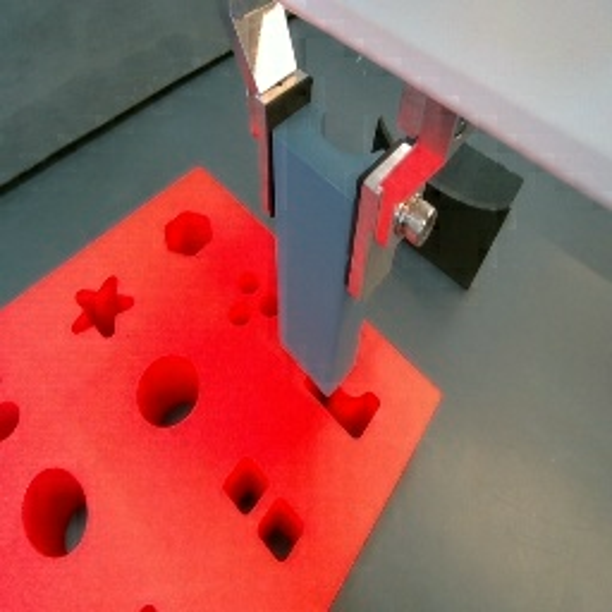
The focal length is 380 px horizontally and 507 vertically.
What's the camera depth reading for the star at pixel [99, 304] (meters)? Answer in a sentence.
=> I'd say 0.247 m.
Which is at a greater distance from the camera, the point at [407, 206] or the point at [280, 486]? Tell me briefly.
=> The point at [280, 486], I'd say.
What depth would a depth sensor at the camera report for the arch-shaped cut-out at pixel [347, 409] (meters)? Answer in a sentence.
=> Its depth is about 0.231 m.
